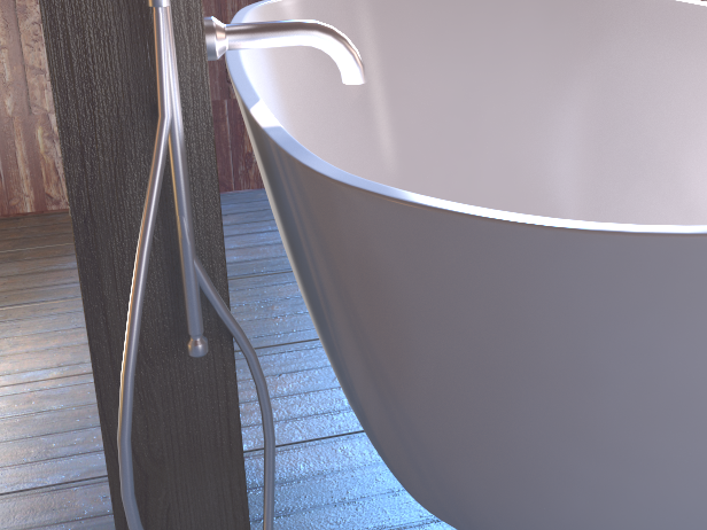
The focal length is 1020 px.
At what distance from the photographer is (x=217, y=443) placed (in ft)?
4.90

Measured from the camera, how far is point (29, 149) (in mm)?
3048

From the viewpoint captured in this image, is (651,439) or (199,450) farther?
(199,450)

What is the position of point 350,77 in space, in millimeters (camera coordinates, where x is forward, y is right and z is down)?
(1448, -4, -269)

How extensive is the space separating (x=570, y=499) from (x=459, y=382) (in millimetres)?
223

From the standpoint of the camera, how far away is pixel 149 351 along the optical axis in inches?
55.8

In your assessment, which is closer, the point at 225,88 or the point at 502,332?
the point at 502,332

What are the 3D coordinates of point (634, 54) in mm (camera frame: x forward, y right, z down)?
(2456, 694, -520)

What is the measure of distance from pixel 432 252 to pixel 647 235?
241mm

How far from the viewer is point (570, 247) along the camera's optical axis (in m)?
1.00

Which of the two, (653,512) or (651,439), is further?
(653,512)

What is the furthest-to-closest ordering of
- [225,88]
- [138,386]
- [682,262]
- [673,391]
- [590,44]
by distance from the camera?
[225,88], [590,44], [138,386], [673,391], [682,262]

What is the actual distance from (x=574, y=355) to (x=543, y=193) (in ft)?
5.31

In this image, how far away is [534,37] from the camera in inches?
106

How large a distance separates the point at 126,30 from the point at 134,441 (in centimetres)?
57

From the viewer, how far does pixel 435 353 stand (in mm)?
1214

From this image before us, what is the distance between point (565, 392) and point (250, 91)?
2.39 ft

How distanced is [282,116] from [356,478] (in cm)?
100

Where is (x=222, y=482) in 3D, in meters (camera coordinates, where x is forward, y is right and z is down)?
(1.52, -0.19, 0.32)

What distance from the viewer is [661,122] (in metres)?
2.37

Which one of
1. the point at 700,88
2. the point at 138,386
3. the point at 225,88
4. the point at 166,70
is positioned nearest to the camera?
the point at 166,70

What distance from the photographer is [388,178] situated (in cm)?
270

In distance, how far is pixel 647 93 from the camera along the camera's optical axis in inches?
95.0
